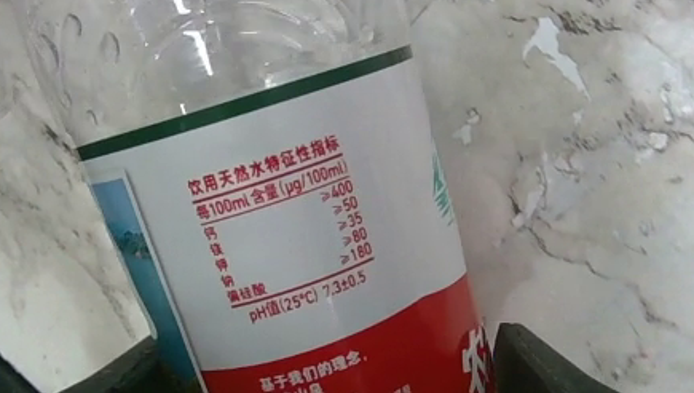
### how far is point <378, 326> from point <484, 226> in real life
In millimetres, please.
approximately 73 millimetres

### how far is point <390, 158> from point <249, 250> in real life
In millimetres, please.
approximately 25 millimetres

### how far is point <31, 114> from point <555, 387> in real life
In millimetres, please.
approximately 148 millimetres

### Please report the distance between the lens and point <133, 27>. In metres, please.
approximately 0.101 metres

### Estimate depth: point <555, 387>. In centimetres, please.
approximately 10.1 centimetres

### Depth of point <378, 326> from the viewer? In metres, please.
approximately 0.104 metres

